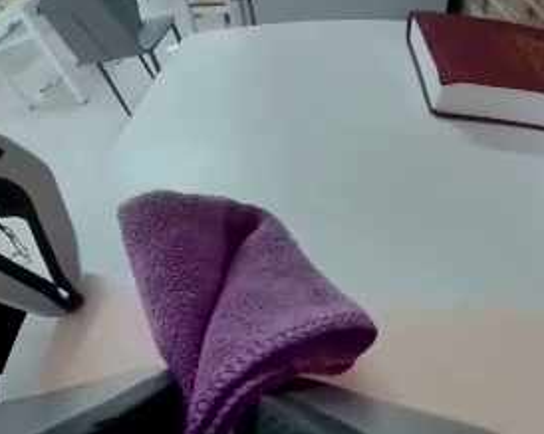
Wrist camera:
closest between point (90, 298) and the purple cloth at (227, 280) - The purple cloth at (227, 280).
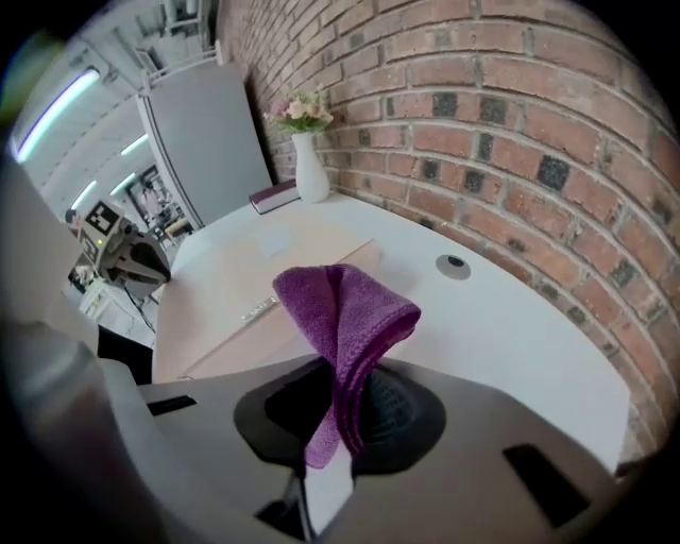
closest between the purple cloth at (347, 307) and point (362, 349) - Point (362, 349).
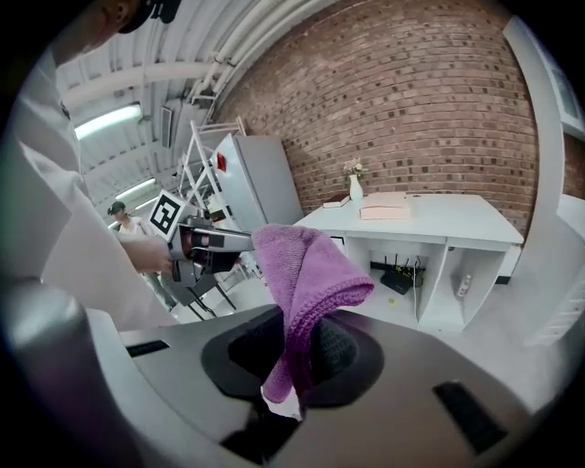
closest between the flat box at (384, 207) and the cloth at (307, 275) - The cloth.
